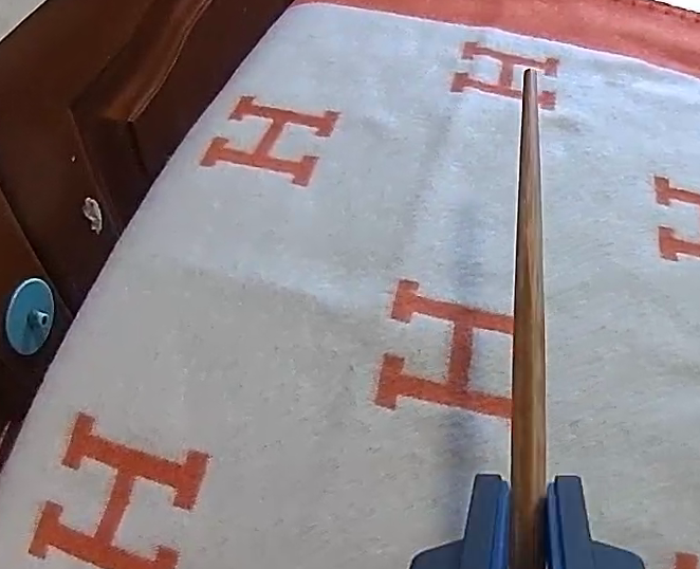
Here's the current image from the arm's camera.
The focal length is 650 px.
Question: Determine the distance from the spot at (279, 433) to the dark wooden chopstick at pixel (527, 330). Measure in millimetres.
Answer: 74

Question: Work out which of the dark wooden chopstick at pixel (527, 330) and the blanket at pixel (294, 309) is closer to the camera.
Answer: dark wooden chopstick

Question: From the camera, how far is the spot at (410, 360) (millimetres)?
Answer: 188

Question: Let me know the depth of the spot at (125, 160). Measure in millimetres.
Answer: 358

